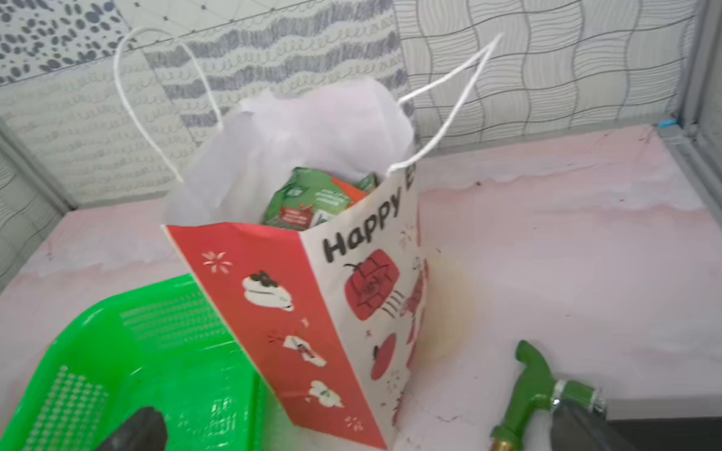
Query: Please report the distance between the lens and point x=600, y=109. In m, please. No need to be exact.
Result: Point x=600, y=109 sits about 0.63 m away.
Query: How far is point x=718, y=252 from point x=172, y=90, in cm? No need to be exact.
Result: Around 78 cm.
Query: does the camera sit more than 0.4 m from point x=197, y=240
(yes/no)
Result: No.
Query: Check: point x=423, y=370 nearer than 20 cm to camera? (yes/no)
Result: No.
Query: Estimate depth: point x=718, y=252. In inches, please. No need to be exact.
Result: Depth: 17 in.
